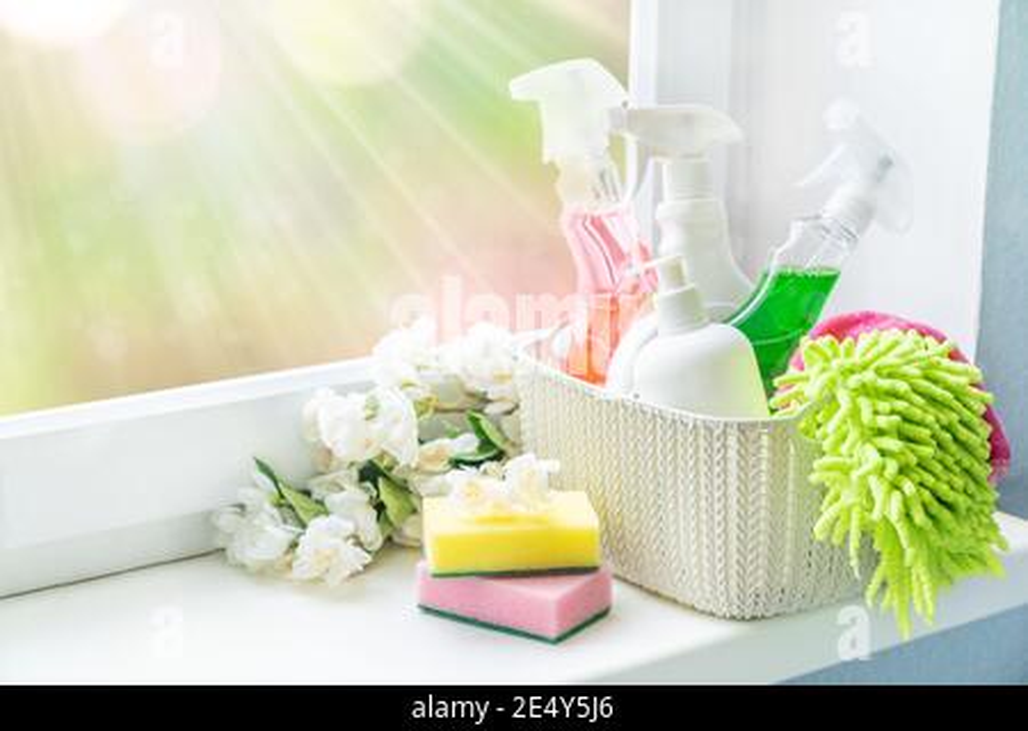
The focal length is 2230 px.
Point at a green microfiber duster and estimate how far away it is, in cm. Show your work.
Location: (898, 462)
Opposite edges: (857, 339), (933, 617)
Span in pixels = √((933 - 857)² + (617 - 339)²) = 288 px
Actual span ≈ 16.0 cm
Distance from the camera = focal length · actual span / span in pixels = 2230 · 16.0 / 288 = 123.9 cm
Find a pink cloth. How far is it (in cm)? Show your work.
Location: (896, 323)
Opposite edges: (839, 316), (1008, 444)
Span in pixels = √((1008 - 839)² + (444 - 316)²) = 212 px
Actual span ≈ 13.0 cm
Distance from the camera = focal length · actual span / span in pixels = 2230 · 13.0 / 212 = 136.7 cm
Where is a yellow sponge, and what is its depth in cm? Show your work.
Location: (512, 537)
Opposite edges: (426, 542), (597, 535)
Span in pixels = √((597 - 426)² + (542 - 535)²) = 171 px
Actual span ≈ 10.0 cm
Distance from the camera = focal length · actual span / span in pixels = 2230 · 10.0 / 171 = 130.4 cm
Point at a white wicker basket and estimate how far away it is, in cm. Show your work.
Location: (688, 496)
Opposite edges: (519, 391), (848, 597)
Span in pixels = √((848 - 519)² + (597 - 391)²) = 388 px
Actual span ≈ 22.8 cm
Distance from the camera = focal length · actual span / span in pixels = 2230 · 22.8 / 388 = 131.0 cm
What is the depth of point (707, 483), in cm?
128.2
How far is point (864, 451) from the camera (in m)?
1.225
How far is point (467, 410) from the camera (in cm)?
150.4
